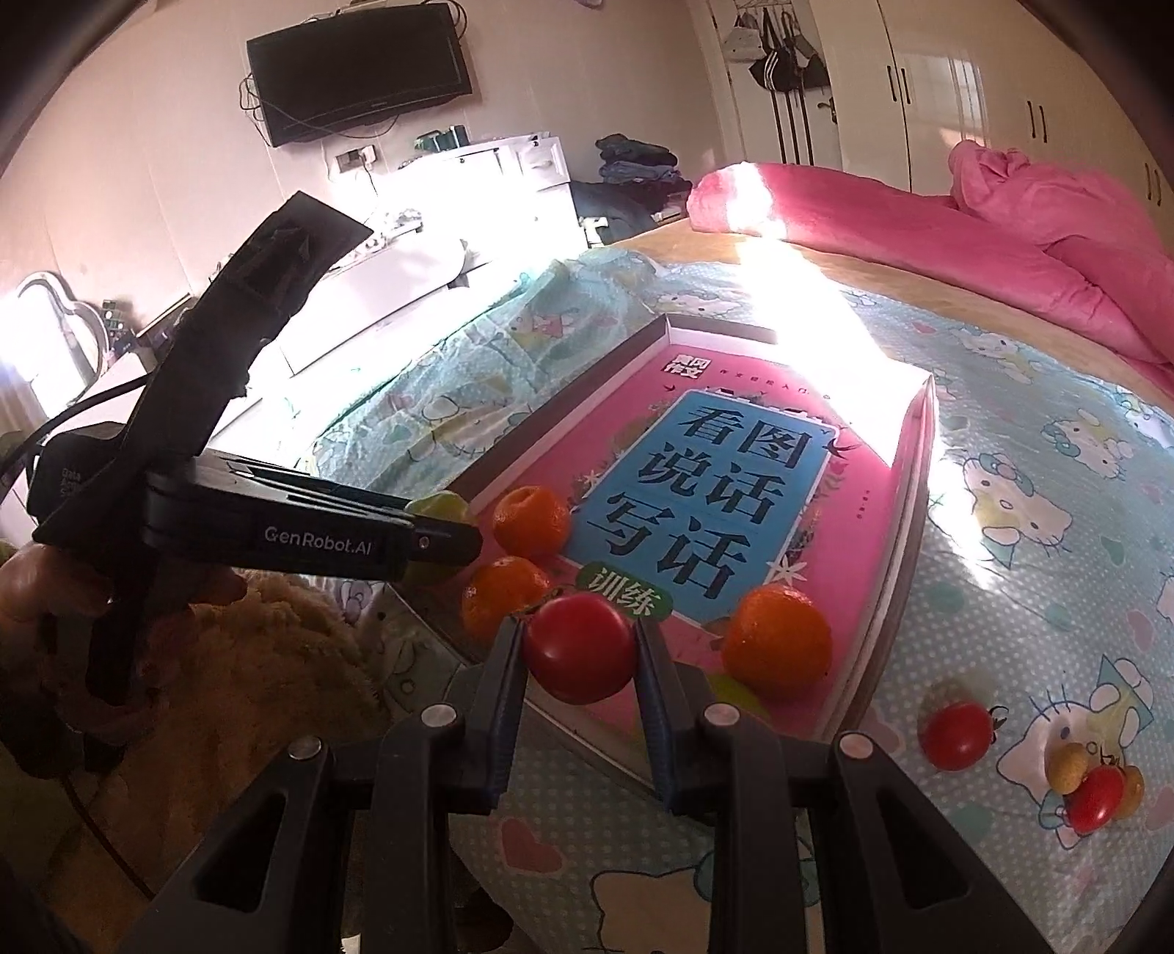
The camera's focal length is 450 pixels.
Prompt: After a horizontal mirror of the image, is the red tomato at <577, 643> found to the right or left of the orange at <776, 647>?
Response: right

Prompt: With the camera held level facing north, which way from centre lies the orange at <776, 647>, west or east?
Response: east

